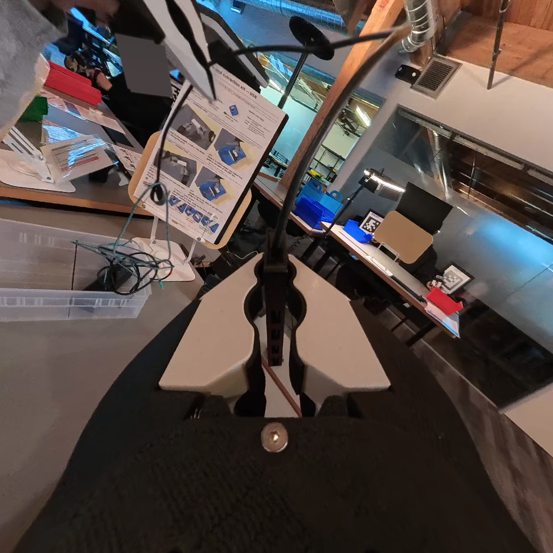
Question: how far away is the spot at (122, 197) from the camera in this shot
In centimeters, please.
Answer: Approximately 89.6 centimeters.

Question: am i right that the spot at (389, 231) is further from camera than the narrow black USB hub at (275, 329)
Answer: Yes.

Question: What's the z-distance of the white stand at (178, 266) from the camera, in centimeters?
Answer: The depth is 83.1 centimeters.

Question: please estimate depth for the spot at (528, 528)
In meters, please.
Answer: About 1.720 meters from the camera.

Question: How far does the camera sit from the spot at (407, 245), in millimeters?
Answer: Looks like 1548 millimeters.

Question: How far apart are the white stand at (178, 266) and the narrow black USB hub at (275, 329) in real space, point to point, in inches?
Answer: roughly 30.8 inches

